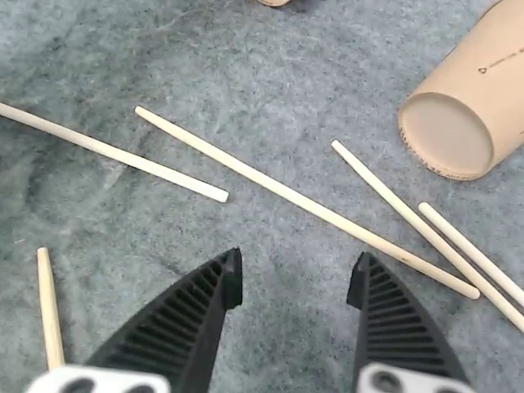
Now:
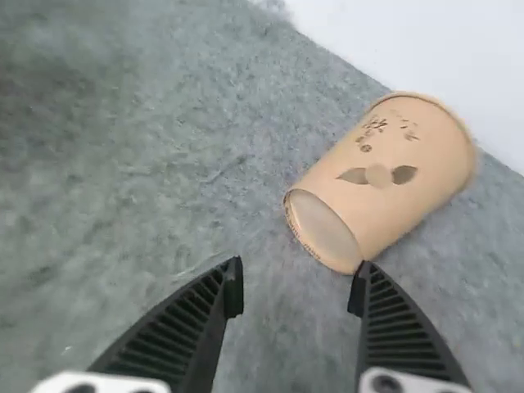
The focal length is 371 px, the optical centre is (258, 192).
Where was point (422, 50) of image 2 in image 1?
out of view
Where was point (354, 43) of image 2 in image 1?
out of view
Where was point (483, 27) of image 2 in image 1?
out of view
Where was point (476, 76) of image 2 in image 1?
out of view
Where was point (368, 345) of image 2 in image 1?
on the gripper
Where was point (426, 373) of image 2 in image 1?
on the gripper
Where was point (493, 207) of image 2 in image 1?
out of view
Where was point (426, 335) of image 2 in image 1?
on the gripper
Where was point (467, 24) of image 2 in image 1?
out of view
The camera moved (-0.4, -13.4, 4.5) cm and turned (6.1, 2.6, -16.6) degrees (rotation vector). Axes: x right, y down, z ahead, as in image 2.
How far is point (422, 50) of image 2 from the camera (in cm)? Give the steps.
In image 1: out of view, so can't triangulate
Depth by eye ~ 28.6 cm
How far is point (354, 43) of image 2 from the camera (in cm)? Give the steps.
In image 1: out of view, so can't triangulate
Depth by eye ~ 32.0 cm
